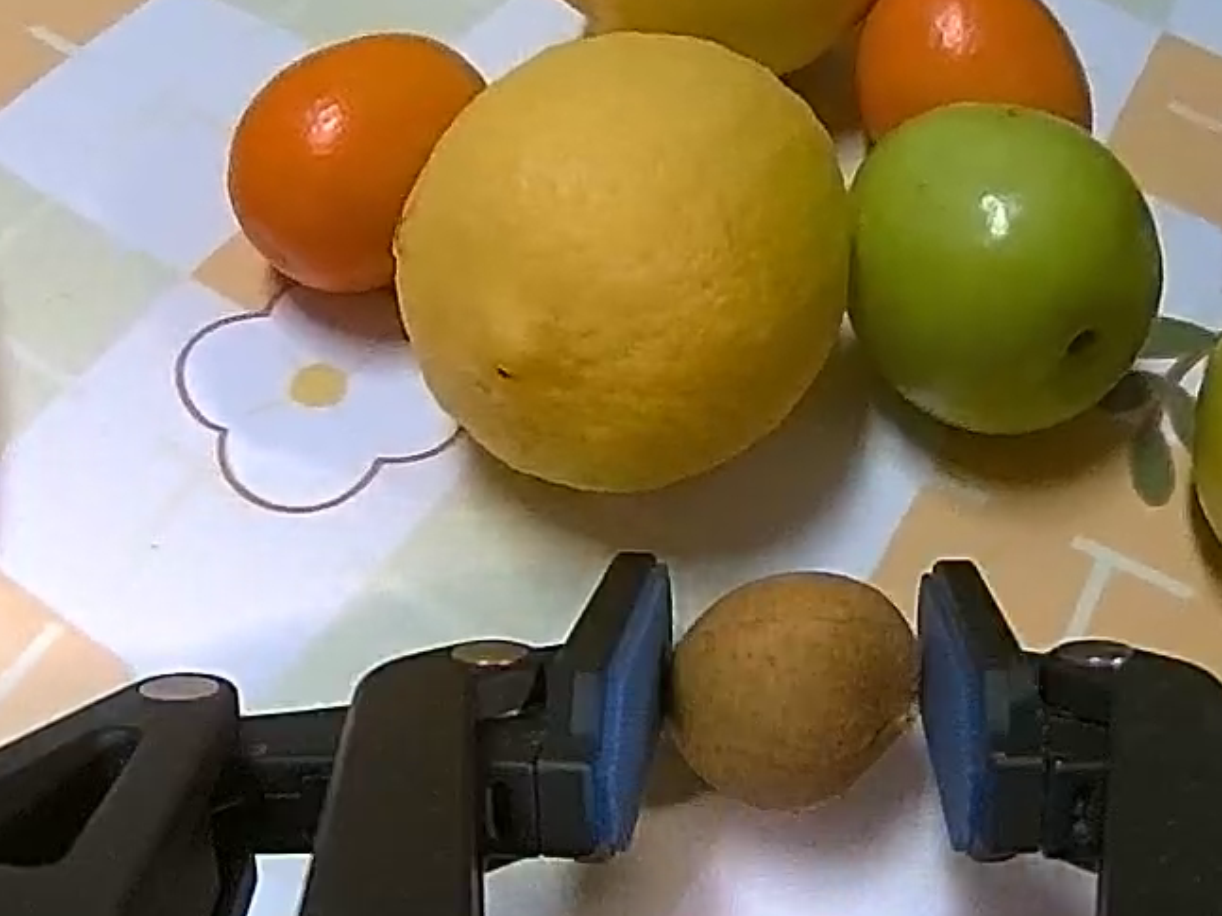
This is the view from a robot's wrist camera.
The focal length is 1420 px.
Suppose a toy car drives from the small tan-brown round fruit at (x=799, y=671) straight to the photo's left side. Does it have to cross the middle of the photo?
(a) yes (b) no
a
Is there more horizontal room between the small tan-brown round fruit at (x=799, y=671) and the left edge of the photo than between it and the right edge?
(a) yes (b) no
a
